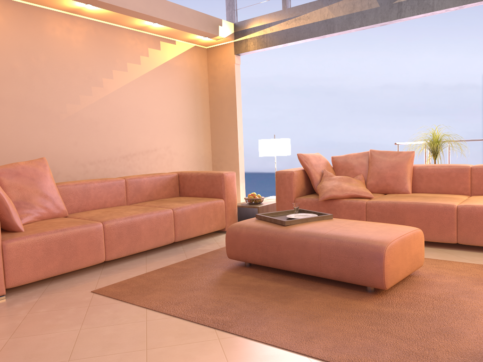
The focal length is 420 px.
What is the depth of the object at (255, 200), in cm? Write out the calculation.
Edge pixels: (244, 199), (264, 198)
Real span ≈ 23.4 cm
Span in pixels = √((264 - 244)² + (199 - 198)²) = 20 px
Depth = focal length · real span / span in pixels = 420 · 23.4 / 20 = 491.4 cm
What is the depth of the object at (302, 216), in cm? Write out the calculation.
Edge pixels: (286, 216), (317, 215)
Real span ≈ 23.9 cm
Span in pixels = √((317 - 286)² + (216 - 215)²) = 31 px
Depth = focal length · real span / span in pixels = 420 · 23.9 / 31 = 323.8 cm
